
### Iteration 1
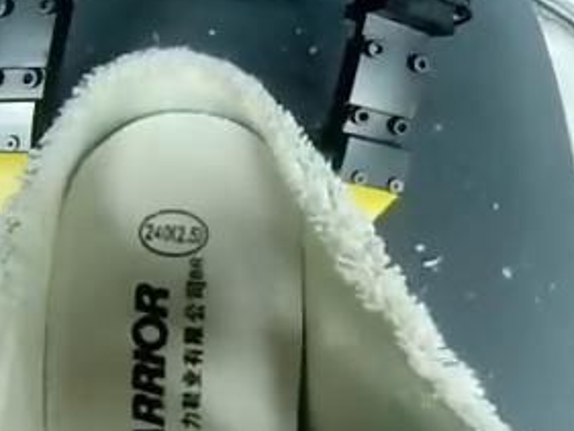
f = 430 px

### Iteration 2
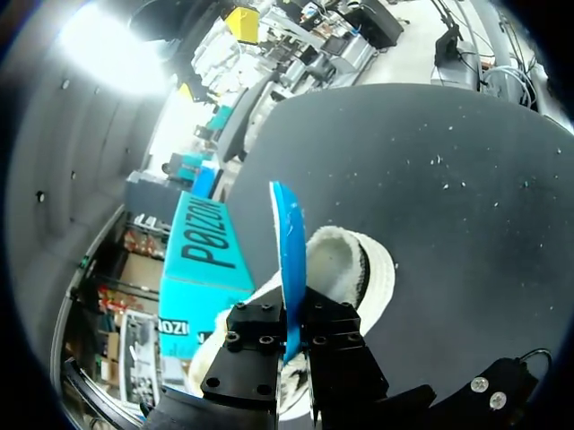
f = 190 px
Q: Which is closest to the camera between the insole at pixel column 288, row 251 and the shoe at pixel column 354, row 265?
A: the insole
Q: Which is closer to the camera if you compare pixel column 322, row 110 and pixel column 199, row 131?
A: pixel column 322, row 110
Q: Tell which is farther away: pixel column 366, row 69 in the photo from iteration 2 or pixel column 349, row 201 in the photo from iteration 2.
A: pixel column 366, row 69 in the photo from iteration 2
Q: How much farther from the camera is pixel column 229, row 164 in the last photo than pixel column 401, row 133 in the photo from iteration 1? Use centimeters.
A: 111.5 cm
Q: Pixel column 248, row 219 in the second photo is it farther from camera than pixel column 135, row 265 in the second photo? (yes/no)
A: no
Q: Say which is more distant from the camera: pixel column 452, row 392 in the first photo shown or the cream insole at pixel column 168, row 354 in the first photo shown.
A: the cream insole at pixel column 168, row 354 in the first photo shown
